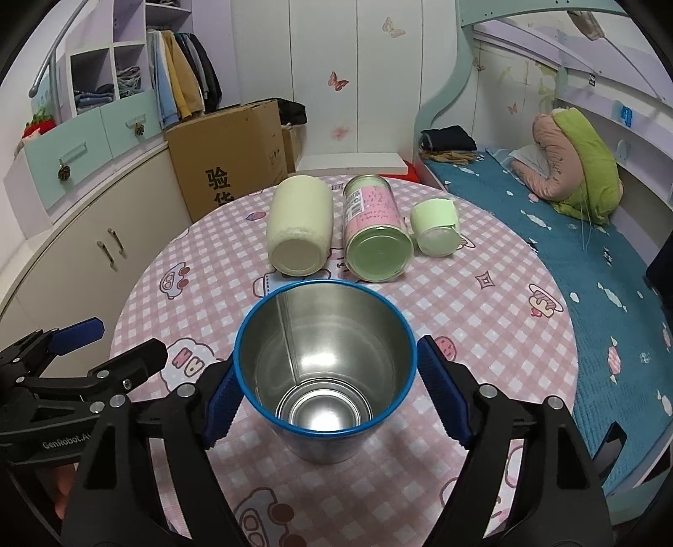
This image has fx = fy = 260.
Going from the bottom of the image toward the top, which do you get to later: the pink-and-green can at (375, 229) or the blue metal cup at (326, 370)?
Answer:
the pink-and-green can
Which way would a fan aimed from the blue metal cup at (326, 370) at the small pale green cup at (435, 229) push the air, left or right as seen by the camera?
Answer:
right
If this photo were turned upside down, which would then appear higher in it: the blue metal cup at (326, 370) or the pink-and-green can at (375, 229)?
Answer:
the blue metal cup
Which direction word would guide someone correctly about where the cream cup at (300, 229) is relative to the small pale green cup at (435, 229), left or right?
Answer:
left
